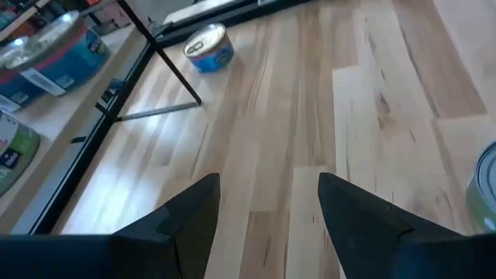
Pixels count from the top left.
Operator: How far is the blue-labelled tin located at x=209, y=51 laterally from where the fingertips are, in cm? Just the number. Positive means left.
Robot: +7.8
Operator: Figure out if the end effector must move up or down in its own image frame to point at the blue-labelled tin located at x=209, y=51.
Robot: up
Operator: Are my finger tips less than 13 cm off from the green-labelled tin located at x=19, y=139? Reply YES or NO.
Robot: NO.
